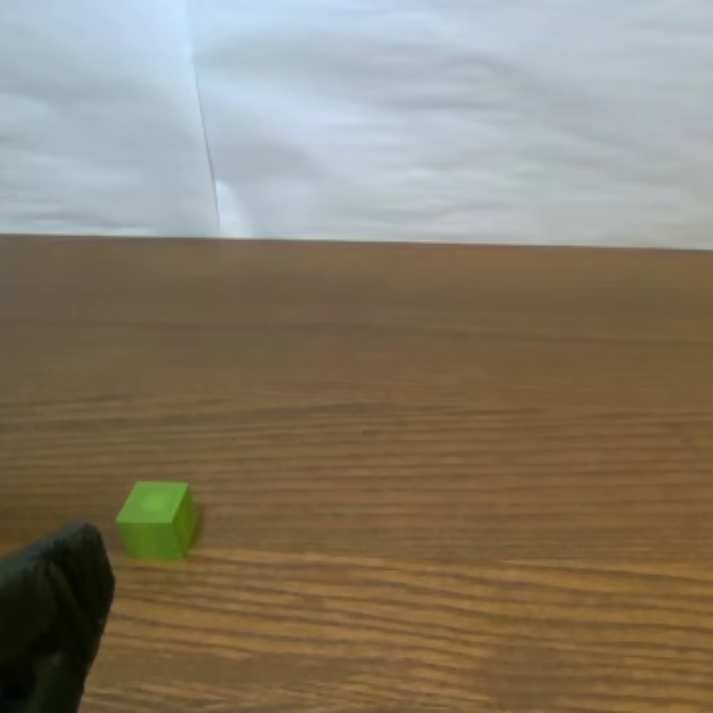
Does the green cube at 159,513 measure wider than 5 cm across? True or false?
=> false
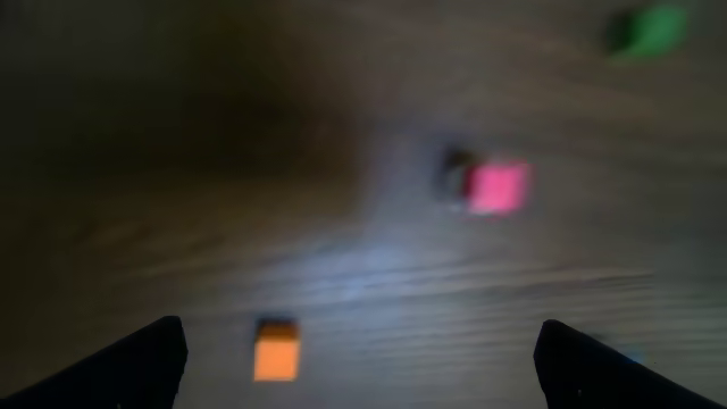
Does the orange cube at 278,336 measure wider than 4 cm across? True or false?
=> false
